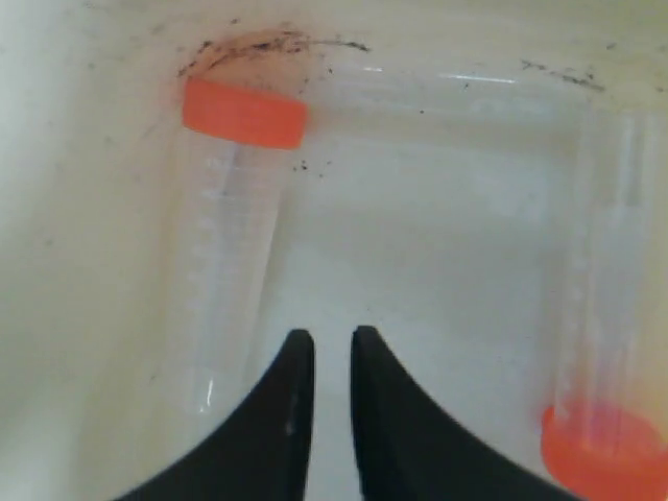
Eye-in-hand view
What's the distance from my viewpoint to pixel (301, 109)? A rough figure will do. Don't use digits.
=> sixteen centimetres
Check whether the distance from the camera to pixel (454, 484) is below 10 centimetres.
=> yes
Depth to pixel (619, 126), please. A rough figure will do. Don't use digits.
=> fifteen centimetres
How far back from the lens is pixel (187, 236)? A rough figure will do. Don't use digits.
=> eighteen centimetres
